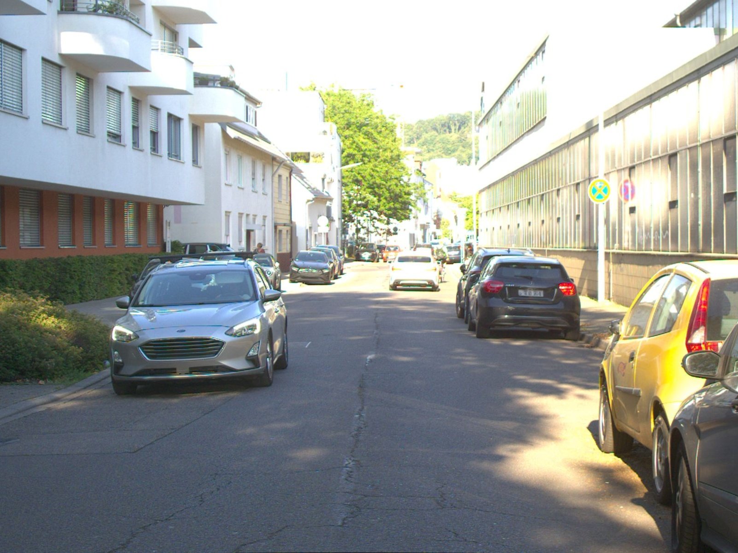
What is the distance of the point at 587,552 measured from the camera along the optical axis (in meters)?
8.23

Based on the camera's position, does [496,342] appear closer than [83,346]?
No

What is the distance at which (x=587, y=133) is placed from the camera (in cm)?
4603

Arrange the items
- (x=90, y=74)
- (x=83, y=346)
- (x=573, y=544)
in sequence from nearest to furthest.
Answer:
(x=573, y=544) → (x=83, y=346) → (x=90, y=74)

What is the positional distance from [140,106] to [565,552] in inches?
1565

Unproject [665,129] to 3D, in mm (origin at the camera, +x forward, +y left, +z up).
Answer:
(32687, -6125, 3022)

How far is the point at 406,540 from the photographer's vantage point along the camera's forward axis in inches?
333

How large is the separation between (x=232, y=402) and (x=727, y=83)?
13210 millimetres

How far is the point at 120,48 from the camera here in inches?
1544

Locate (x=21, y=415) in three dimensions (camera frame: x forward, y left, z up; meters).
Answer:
(15.90, 3.51, -1.40)

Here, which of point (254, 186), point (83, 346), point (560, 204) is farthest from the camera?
point (254, 186)

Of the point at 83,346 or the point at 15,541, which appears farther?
the point at 83,346

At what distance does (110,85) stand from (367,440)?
31.5 m

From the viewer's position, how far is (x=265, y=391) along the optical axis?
17733mm

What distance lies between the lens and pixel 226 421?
580 inches

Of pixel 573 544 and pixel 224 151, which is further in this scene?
pixel 224 151

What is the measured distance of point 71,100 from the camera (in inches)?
1550

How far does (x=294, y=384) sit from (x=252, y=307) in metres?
1.03

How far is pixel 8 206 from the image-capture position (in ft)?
127

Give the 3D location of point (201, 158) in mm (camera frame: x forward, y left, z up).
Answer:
(56853, 6030, 4242)

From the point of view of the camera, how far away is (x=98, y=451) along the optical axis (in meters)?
12.8

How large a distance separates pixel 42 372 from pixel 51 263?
20.6 meters

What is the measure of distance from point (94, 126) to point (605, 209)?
45.3 ft
